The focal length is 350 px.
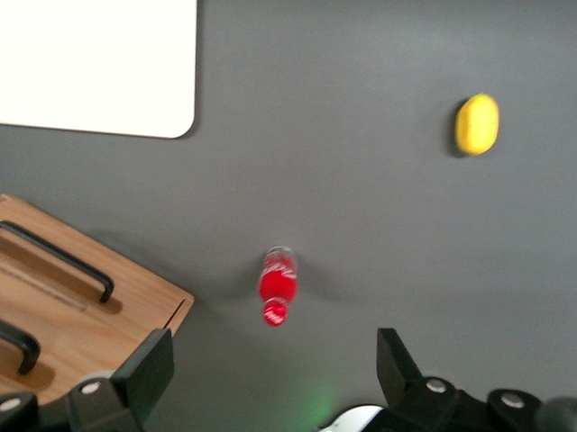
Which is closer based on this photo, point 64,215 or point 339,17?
point 339,17

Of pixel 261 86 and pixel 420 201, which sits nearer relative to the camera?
pixel 261 86

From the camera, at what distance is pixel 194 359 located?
62.4cm

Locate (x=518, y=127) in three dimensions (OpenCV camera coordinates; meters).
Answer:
(0.357, -0.141, 0.543)

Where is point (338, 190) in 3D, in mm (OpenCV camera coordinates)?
(74, -42, 559)

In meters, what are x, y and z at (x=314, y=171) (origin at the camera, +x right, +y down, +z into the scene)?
(0.034, -0.071, 0.551)

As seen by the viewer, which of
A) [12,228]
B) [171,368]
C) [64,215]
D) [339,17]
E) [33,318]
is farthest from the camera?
[64,215]

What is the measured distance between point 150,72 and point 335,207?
0.348 meters

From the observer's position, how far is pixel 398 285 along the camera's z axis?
0.602 m

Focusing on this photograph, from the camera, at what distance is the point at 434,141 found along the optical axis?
1.787 ft

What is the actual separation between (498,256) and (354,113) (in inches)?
13.72

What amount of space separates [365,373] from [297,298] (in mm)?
201

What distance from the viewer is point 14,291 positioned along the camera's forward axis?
1.249ft

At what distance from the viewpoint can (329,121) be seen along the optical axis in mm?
534

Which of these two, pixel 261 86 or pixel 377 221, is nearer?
pixel 261 86

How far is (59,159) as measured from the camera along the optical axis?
53.6 centimetres

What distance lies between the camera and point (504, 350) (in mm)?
638

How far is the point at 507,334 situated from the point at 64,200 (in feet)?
2.624

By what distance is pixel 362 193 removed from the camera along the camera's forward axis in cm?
56.1

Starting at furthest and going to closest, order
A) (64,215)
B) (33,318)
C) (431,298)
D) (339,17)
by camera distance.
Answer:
(431,298)
(64,215)
(339,17)
(33,318)

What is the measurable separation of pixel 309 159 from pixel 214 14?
250 millimetres

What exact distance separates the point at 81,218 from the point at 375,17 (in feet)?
1.805

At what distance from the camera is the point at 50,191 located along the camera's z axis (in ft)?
1.793
